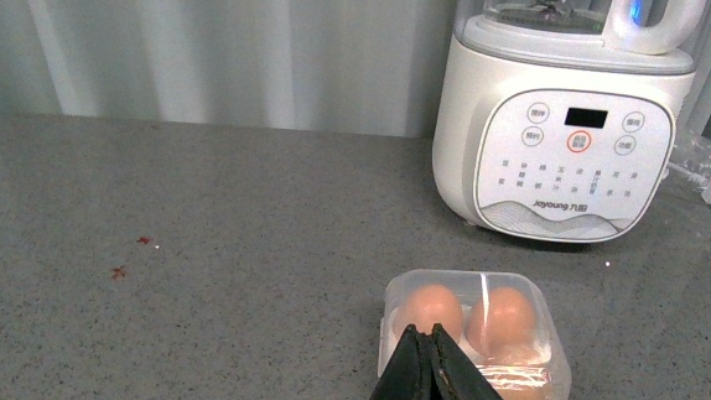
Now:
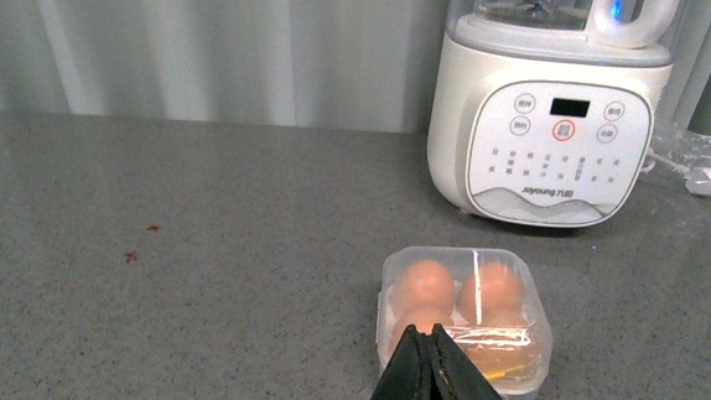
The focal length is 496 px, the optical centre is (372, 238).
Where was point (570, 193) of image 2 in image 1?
[584, 208]
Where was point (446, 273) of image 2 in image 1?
[453, 298]
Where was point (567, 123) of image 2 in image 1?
[583, 134]
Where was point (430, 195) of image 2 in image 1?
[435, 205]
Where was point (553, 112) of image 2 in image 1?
[567, 122]
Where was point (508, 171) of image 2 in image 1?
[519, 184]
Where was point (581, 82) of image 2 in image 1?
[598, 91]
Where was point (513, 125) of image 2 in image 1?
[525, 136]
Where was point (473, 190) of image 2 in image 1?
[481, 202]
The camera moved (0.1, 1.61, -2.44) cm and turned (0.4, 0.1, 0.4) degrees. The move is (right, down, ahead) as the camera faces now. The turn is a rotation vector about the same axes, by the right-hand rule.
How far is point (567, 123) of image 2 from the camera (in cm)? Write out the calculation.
In image 1: (583, 134)
Lens distortion: small
Without the rotation = (583, 134) rotated by (-0.4, -0.1, -0.4) degrees = (581, 136)
Disparity in x = 581 - 567 = 14 px
Pixels from centre = 581 - 372 = 209 px
Depth = (focal length * move right - pixels from centre * move ahead) / disparity = (496 * 0.1 - 209 * (-2.44)) / 14 = (49.6 - (-509.96)) / 14 = 559.56 / 14 = 40.0 cm
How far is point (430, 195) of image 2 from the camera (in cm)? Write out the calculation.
In image 1: (435, 205)
Lens distortion: small
Without the rotation = (435, 205) rotated by (-0.4, -0.1, -0.4) degrees = (434, 208)
Disparity in y = 208 - 195 = 13 px
Pixels from centre = 208 - 238 = -30 px
Depth = (focal length * move down - pixels from centre * move ahead) / disparity = (496 * 1.61 - (-30) * (-2.44)) / 13 = (798.56 - 73.2) / 13 = 725.36 / 13 = 55.8 cm
